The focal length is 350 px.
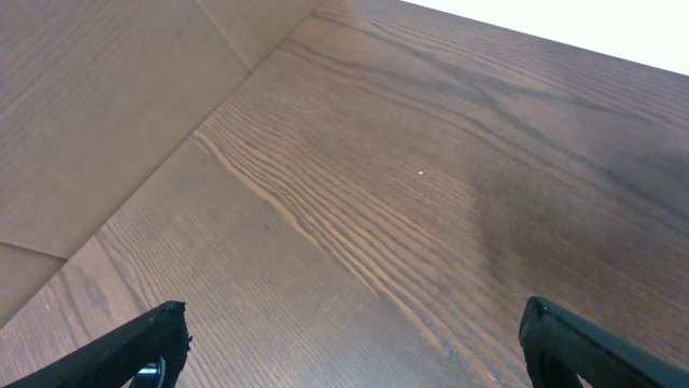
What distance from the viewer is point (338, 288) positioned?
1.144ft

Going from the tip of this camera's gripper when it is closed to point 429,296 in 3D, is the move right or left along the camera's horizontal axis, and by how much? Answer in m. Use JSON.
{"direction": "right", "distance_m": 0.077}

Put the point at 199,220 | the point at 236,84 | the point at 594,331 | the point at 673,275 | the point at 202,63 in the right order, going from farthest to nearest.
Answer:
the point at 236,84 > the point at 202,63 > the point at 199,220 > the point at 673,275 > the point at 594,331

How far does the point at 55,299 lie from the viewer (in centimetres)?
45.7

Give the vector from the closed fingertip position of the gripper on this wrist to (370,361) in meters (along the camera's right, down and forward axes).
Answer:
(0.023, 0.114, 0.215)

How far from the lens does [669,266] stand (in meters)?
0.276

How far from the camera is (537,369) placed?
88 millimetres

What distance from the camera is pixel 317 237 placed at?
381 millimetres

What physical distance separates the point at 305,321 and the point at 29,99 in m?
0.384

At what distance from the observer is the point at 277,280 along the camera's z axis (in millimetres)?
372

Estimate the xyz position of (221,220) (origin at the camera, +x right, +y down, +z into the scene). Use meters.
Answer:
(-0.154, 0.031, 0.432)

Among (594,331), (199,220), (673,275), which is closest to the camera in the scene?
(594,331)

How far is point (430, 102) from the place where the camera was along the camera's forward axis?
1.374ft

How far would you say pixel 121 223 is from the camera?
48.3cm

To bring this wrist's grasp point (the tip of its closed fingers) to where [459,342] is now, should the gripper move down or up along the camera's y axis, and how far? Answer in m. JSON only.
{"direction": "down", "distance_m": 0.092}

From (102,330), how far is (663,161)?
61.6 cm

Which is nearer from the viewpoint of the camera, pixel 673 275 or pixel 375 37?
pixel 673 275

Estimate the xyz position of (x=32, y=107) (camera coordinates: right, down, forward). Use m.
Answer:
(-0.348, -0.097, 0.383)

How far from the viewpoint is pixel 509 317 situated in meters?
0.293

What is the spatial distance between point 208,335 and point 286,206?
0.529ft

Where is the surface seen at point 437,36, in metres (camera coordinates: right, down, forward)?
(0.122, -0.212, 0.465)

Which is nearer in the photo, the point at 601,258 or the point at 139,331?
the point at 139,331

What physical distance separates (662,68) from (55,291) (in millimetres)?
764

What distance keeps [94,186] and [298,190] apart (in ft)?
0.943

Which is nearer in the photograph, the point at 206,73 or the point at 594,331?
the point at 594,331

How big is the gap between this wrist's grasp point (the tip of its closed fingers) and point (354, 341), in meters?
0.248

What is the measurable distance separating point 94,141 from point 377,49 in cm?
39.3
